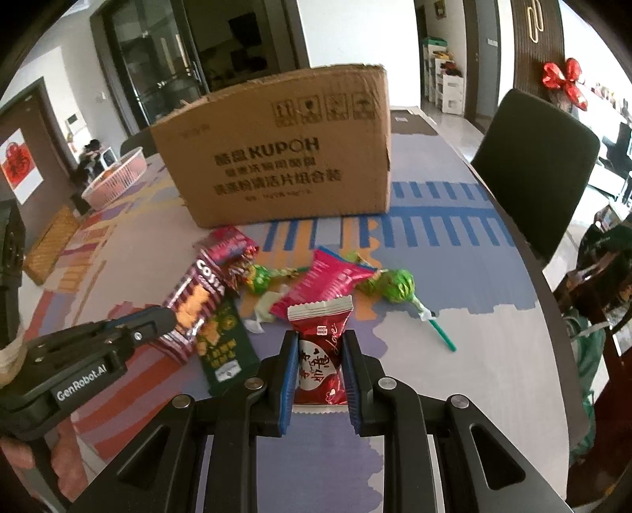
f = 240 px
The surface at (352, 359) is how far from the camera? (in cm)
It's 8.9 cm away.
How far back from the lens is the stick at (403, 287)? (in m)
Looks like 0.170 m.
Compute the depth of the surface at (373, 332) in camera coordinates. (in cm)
Approximately 17.5 cm.
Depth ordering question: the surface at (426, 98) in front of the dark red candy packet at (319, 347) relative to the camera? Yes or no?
no
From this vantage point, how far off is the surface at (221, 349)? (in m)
The surface at (221, 349) sits about 0.170 m away.
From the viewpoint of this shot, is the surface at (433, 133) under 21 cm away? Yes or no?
no
